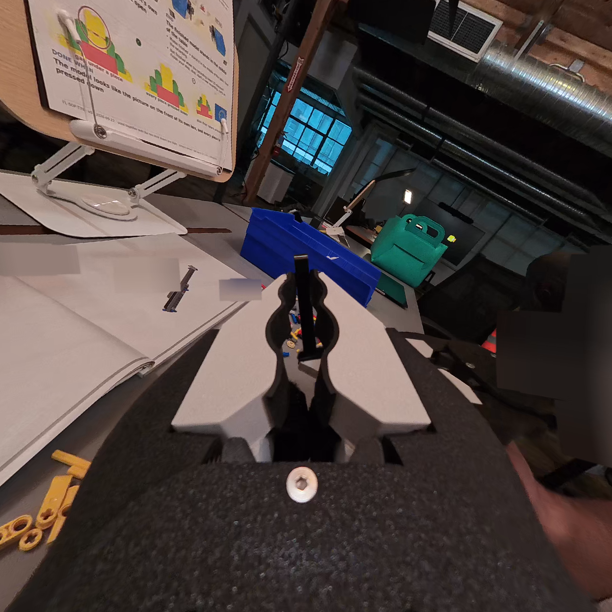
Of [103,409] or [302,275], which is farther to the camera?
[103,409]

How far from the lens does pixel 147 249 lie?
0.382 metres

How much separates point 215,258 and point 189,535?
48.1 cm

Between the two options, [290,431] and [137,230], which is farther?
[137,230]

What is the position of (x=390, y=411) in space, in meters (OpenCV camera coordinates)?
(0.022, 0.028, 0.067)

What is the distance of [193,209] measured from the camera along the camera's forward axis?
64.1cm

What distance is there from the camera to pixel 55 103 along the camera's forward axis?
243 millimetres

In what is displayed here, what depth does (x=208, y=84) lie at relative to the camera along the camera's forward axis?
40.5cm

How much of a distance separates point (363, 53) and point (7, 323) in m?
6.561

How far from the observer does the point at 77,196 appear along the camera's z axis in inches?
15.73

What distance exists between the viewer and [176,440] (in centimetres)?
6.1

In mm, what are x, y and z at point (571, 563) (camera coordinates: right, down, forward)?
(187, 181, 181)

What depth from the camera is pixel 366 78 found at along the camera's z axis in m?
4.883

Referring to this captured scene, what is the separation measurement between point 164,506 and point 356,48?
21.450ft

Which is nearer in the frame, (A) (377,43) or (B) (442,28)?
(B) (442,28)

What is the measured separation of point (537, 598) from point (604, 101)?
4.167 m

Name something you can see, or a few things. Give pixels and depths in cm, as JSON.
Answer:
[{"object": "beam", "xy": [306, 314], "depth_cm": 14.5}, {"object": "blue bin", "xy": [298, 245], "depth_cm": 49.0}, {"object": "sheet stand", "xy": [147, 148], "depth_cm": 31.6}]

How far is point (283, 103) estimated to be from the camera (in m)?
3.921
